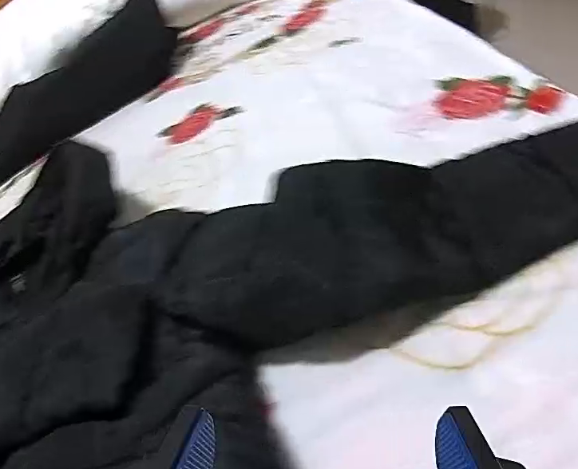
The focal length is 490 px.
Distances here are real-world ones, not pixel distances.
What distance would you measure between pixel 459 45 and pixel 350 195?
1.308ft

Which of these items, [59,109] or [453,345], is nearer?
[453,345]

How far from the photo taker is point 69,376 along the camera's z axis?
336mm

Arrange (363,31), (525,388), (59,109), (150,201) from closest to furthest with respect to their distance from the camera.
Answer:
(525,388)
(150,201)
(363,31)
(59,109)

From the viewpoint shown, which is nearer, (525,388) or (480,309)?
(525,388)

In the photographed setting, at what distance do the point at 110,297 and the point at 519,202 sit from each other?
0.330m

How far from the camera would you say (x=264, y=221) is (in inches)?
16.03

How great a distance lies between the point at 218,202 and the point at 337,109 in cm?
18.8

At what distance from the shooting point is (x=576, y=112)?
16.21 inches

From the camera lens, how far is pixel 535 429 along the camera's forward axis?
20.9 centimetres

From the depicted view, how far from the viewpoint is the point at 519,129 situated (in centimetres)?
43.4

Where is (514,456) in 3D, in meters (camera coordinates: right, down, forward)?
(0.109, 0.106, 0.202)

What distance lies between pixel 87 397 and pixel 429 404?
0.762ft

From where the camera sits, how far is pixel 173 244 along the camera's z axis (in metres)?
0.434

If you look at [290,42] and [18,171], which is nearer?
[290,42]

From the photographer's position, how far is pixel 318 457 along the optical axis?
25.7cm

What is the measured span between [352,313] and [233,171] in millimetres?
320

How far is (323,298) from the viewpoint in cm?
29.8

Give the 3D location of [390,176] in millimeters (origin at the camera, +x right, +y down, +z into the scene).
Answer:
(75, -44, 357)

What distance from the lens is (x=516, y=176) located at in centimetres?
35.2

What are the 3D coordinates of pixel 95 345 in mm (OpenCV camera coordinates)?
(-150, 82, 349)

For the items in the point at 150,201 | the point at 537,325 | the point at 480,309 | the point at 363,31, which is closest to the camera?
the point at 537,325

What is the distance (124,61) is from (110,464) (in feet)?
2.764
